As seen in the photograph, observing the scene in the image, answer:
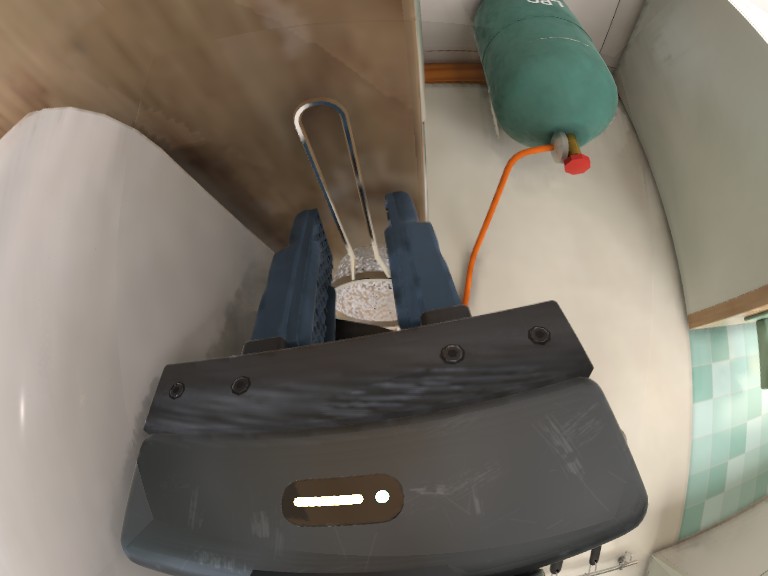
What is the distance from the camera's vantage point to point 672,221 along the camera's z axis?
0.712m

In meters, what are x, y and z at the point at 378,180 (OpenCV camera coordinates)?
(-0.002, -0.046, 0.141)

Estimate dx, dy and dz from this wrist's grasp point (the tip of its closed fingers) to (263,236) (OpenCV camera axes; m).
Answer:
(-0.062, -0.004, 0.048)

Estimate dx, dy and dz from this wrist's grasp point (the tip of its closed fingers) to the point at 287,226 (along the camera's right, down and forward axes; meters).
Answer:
(-0.043, -0.008, 0.035)

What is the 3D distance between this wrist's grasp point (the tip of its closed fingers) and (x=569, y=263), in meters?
0.758

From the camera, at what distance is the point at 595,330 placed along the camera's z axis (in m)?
0.697

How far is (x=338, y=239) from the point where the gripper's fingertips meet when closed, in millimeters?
55

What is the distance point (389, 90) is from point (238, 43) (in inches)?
1.84

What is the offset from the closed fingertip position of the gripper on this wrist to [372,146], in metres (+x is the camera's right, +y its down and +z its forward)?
(0.008, -0.025, -0.032)

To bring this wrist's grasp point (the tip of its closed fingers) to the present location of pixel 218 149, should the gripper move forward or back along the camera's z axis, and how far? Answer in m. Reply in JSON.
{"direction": "back", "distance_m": 0.035}

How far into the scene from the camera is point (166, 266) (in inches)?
3.14

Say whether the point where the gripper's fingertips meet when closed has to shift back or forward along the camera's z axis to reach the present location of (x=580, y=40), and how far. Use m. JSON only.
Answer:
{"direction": "forward", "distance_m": 0.347}

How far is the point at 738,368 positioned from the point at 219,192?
123.4 centimetres

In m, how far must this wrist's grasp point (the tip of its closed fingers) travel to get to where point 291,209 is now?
0.041

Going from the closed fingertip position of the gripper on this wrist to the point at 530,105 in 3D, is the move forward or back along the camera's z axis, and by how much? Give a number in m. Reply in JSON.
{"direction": "forward", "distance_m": 0.424}

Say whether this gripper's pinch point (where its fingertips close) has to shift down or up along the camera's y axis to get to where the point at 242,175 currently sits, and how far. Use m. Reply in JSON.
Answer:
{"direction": "up", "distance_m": 0.022}

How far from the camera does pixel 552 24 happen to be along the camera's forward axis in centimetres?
51.3

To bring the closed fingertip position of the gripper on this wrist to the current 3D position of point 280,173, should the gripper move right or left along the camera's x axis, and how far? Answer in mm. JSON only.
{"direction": "left", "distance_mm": 32}

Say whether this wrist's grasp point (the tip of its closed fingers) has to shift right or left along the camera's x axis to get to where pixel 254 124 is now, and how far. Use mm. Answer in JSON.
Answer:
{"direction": "left", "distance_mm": 33}

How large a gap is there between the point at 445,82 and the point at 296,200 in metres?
1.024
